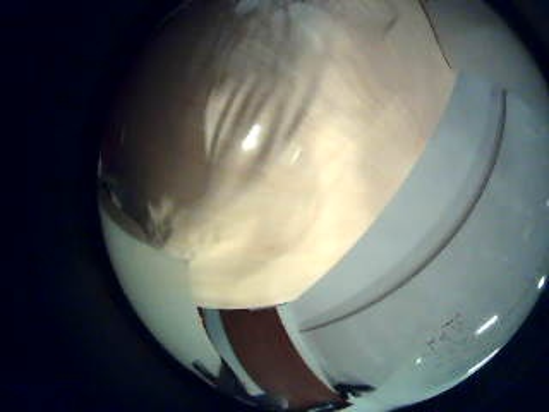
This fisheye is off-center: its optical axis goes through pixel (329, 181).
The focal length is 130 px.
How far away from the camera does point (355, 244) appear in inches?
25.69

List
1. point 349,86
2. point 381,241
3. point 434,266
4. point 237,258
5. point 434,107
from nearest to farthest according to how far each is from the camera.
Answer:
point 349,86
point 237,258
point 434,107
point 434,266
point 381,241

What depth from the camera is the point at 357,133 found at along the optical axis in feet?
0.266

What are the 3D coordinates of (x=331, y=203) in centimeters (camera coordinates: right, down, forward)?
(0.2, 1.8, 10.5)

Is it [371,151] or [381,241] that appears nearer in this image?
[371,151]

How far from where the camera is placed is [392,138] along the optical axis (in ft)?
0.331

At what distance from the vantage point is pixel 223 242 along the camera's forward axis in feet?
0.234

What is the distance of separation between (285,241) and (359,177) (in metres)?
0.084

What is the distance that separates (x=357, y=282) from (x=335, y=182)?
2.510ft

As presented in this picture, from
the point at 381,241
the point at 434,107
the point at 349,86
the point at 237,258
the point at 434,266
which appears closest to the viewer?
the point at 349,86

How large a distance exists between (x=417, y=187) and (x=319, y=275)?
0.527 m

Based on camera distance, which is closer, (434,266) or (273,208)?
(273,208)

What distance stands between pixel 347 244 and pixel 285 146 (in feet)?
0.541

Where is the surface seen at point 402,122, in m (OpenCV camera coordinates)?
(0.064, -0.051, 0.097)

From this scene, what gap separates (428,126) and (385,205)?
116 millimetres

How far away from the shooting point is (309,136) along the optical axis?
2.62 inches

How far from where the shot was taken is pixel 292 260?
12.6cm

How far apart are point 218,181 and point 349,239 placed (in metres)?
0.163

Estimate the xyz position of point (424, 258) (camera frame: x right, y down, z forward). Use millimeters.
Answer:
(406, 329, 415)

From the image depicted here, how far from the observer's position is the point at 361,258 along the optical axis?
617 millimetres

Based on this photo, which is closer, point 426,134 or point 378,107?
point 378,107

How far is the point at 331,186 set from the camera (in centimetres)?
9.5

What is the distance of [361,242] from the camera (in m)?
0.636
